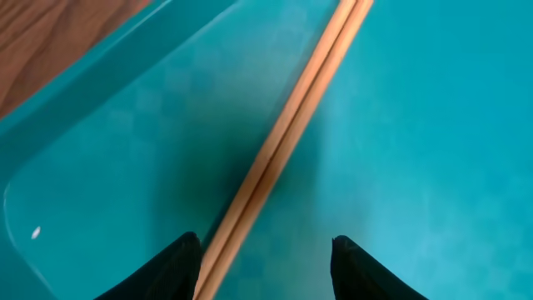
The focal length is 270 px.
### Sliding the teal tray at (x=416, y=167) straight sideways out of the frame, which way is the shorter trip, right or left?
right

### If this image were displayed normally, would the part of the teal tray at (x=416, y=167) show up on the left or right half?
right

